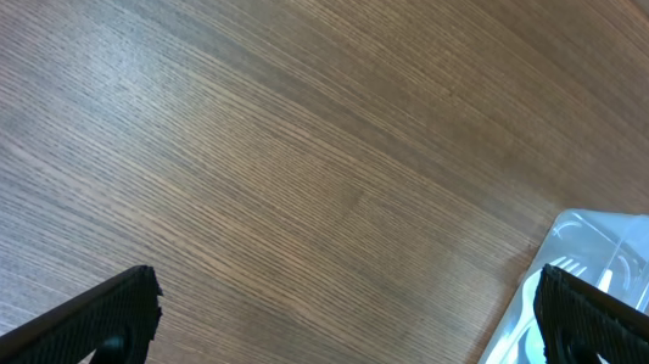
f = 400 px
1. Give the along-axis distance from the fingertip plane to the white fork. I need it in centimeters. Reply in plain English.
14.2 cm or so.
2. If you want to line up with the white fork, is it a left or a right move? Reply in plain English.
Looks like right.
